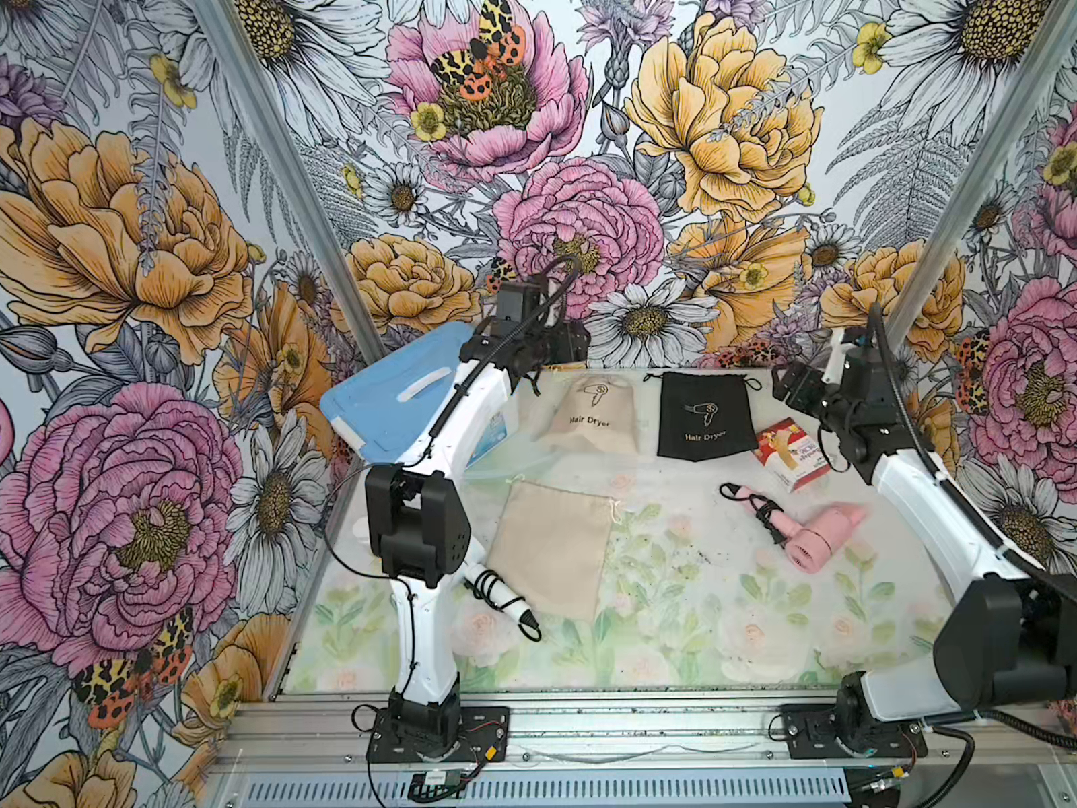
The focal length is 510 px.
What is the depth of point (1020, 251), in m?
0.836
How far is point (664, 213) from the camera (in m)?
0.982
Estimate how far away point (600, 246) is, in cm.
103.6
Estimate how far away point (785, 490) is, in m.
1.029
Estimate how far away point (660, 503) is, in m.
1.022
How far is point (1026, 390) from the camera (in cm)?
82.5
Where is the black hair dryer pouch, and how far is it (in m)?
(706, 413), 1.156 m
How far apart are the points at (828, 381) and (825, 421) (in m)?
0.066
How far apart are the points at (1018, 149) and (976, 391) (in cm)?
40.3
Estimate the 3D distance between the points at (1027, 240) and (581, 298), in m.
0.795
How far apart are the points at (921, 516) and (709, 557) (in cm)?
44.4
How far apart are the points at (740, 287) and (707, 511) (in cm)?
48.7
